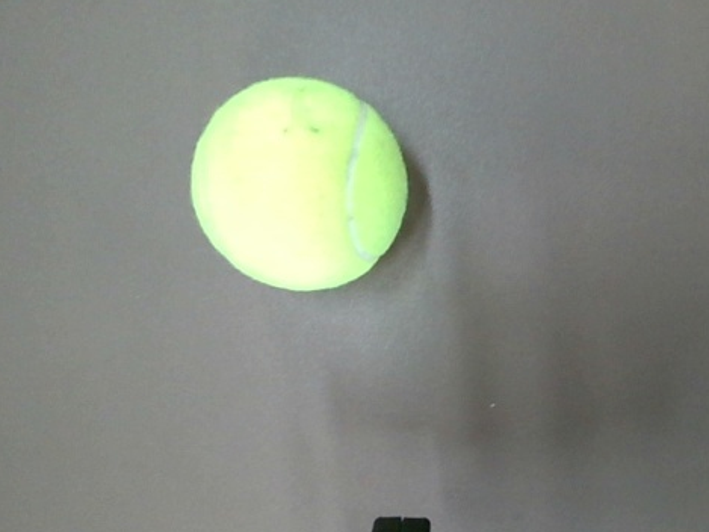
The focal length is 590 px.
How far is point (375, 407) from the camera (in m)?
0.234
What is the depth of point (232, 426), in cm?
23.9
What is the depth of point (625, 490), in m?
0.235
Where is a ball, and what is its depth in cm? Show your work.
Position in the image: (298, 183)
Opposite edges: (300, 77), (300, 290)
Size in the image = 290 − 77 = 213 px
Physical size ≈ 6.5 cm
Depth = focal length × physical size / size in the image = 590 × 6.5 / 213 = 18.0 cm
